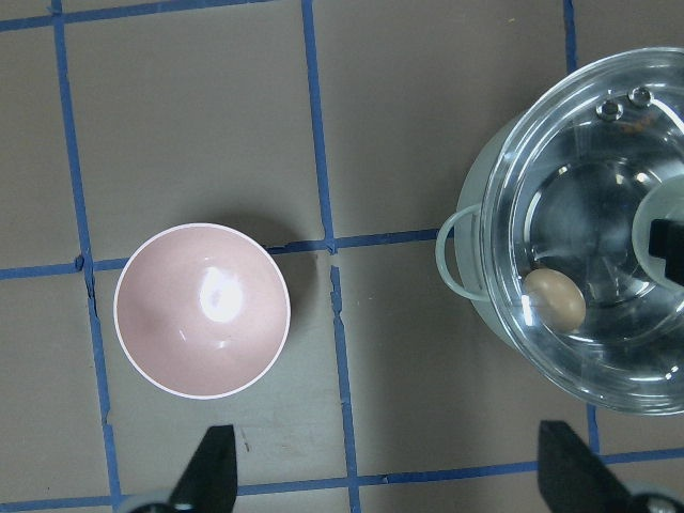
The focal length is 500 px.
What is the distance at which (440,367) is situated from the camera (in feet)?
1.582

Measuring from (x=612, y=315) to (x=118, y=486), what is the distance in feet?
1.629

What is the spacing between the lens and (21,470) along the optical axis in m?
0.496

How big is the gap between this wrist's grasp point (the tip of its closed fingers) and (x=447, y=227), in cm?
22.3

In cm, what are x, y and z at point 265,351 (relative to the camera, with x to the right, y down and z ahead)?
(-7.0, 8.2, 44.0)

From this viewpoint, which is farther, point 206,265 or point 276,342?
point 206,265

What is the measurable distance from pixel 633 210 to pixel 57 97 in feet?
1.776

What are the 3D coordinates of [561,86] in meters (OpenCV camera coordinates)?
(0.149, -0.119, 0.340)

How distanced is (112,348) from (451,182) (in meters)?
0.368

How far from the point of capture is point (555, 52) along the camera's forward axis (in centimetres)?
46.4

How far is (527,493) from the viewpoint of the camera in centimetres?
48.7

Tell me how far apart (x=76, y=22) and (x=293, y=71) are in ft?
0.698

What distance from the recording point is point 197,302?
475 mm

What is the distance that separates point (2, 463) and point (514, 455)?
1.677ft

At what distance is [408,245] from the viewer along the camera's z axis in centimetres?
47.7

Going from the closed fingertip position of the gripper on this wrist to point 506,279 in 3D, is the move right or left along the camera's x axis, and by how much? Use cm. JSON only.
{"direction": "right", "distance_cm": 10.1}

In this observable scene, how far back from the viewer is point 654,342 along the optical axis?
40.1cm

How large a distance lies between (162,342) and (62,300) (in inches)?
4.77

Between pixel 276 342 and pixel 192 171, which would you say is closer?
pixel 276 342

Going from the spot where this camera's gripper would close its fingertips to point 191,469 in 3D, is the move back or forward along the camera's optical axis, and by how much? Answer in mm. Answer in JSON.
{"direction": "back", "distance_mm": 40}

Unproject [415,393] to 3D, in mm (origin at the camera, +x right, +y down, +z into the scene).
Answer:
(69, 132, 484)

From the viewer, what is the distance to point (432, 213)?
0.475 meters

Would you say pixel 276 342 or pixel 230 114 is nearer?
pixel 276 342

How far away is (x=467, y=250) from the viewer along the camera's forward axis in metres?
0.389

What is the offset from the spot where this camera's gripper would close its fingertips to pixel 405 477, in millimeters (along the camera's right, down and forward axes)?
(47, 158, 328)
